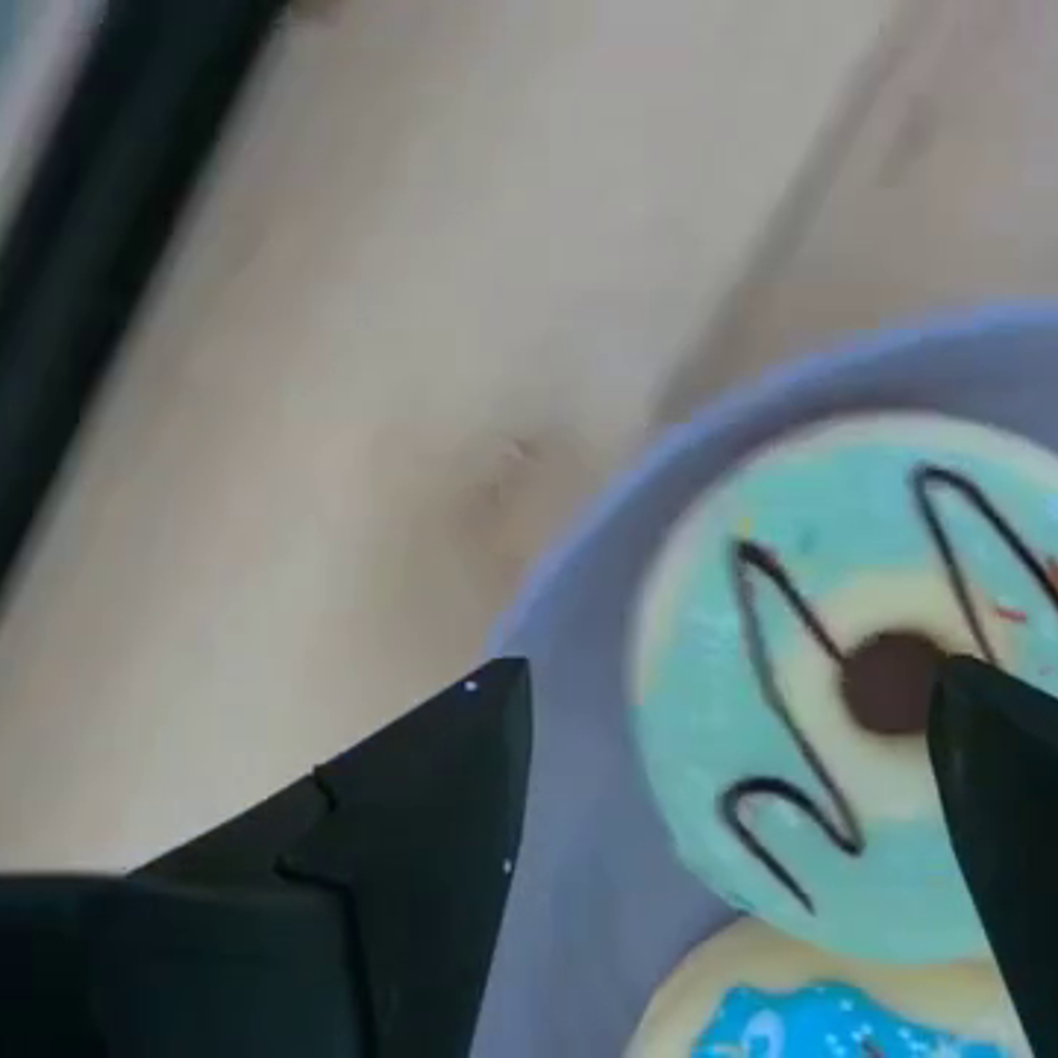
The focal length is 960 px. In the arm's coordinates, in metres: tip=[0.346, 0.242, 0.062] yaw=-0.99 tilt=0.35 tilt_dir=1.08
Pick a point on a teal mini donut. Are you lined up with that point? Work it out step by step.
Teal mini donut: at (900, 542)
Where the gripper would land: (753, 675)
Offset right in the picture ≈ 0.020 m
Offset up in the picture ≈ 0.018 m
Picture right, in the arm's axes = (cos(yaw), sin(yaw)) = (cos(-0.99), sin(-0.99)) = (0.549, -0.836)
Picture up, in the arm's axes = (-sin(yaw), cos(yaw)) = (0.836, 0.549)
Move = offset right × picture right + offset up × picture up = 0.020 × (0.549, -0.836) + 0.018 × (0.836, 0.549) = (0.026, -0.007) m
Goal = tip + move = (0.346, 0.242) + (0.026, -0.007) = (0.372, 0.235) m
Length of the move = √(0.026² + (-0.007)²) = 0.027 m
Lined up (within 0.02 m)? 0.027 ≥ 0.02, so no
